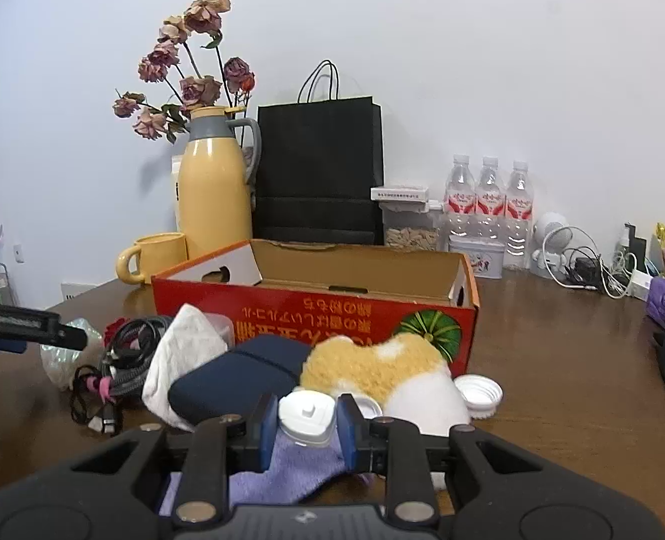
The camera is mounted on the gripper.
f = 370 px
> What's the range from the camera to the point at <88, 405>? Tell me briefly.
About 24.7 centimeters.
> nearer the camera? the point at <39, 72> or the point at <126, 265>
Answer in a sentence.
The point at <126, 265> is closer.
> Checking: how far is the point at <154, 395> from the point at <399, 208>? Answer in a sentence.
That's roughly 53.9 centimeters.
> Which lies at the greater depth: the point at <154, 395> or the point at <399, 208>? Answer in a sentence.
The point at <399, 208> is deeper.
